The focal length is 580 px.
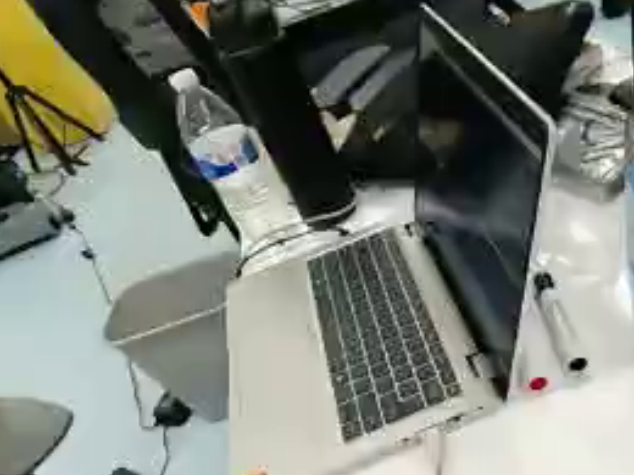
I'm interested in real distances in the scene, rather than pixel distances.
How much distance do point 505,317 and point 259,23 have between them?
1.333 feet

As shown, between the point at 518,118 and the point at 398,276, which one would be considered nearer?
the point at 518,118

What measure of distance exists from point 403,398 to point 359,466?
65 millimetres

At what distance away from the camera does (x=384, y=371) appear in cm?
50.4

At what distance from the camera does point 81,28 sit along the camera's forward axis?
4.247ft

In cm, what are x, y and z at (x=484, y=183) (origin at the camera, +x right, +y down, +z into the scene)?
(12.4, -4.2, 44.2)

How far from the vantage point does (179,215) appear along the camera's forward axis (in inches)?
113.83

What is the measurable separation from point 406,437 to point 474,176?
0.696 feet

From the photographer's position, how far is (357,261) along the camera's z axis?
0.660 meters

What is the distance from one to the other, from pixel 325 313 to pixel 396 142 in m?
0.267

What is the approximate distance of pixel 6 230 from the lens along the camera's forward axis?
3.158m

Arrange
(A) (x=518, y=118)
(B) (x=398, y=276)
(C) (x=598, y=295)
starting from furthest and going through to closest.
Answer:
1. (B) (x=398, y=276)
2. (C) (x=598, y=295)
3. (A) (x=518, y=118)

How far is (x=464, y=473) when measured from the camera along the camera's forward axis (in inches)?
15.59

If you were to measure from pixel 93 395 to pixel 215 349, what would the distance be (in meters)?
0.716

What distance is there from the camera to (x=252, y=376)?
0.572m

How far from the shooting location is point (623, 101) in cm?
68.2

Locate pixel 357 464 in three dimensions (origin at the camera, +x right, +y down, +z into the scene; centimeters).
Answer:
(2.7, 17.4, 44.0)

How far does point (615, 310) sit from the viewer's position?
1.514ft

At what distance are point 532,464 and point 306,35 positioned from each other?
1.587 meters

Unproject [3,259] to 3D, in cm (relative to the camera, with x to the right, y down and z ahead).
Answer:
(-139.4, 14.3, 322.7)

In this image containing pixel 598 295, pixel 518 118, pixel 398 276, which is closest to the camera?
pixel 518 118

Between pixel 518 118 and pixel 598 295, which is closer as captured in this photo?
pixel 518 118
